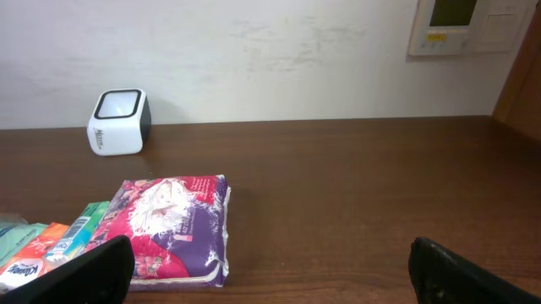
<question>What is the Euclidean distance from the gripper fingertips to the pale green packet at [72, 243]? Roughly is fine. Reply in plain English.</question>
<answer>approx 25 centimetres</answer>
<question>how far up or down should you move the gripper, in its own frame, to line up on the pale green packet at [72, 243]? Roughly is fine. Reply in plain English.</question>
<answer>You'd move 11 centimetres down.</answer>
